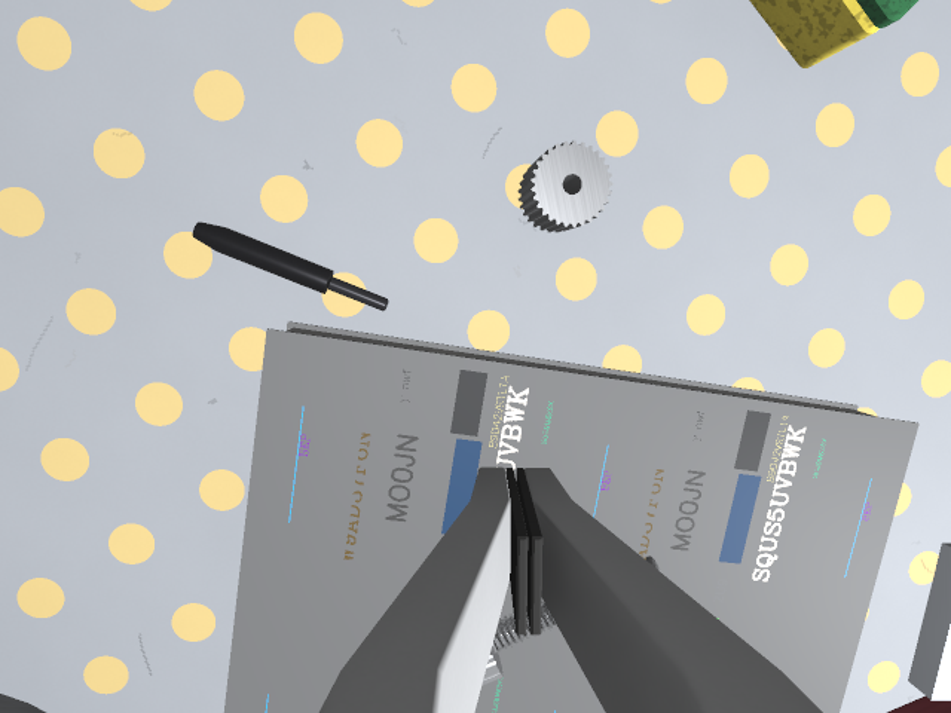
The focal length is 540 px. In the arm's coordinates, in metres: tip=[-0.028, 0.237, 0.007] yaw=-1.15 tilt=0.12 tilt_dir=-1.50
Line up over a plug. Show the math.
Plug: pixel (281, 263)
Spot straight below the gripper: (509, 493)
Error right in the image ≈ -0.063 m
Error up in the image ≈ 0.063 m
Image right, in the arm's axes = (cos(yaw), sin(yaw)) = (cos(-1.15), sin(-1.15)) = (0.408, -0.913)
Image up, in the arm's axes = (-sin(yaw), cos(yaw)) = (0.913, 0.408)
Move = error right × image right + error up × image up = -0.063 × (0.408, -0.913) + 0.063 × (0.913, 0.408) = (0.032, 0.083) m
Goal = tip + move = (-0.028, 0.237) + (0.032, 0.083) = (0.004, 0.320) m
Distance to move = √(0.032² + 0.083²) = 0.089 m
Already lined up (within 0.02 m)? 0.089 ≥ 0.02, so no
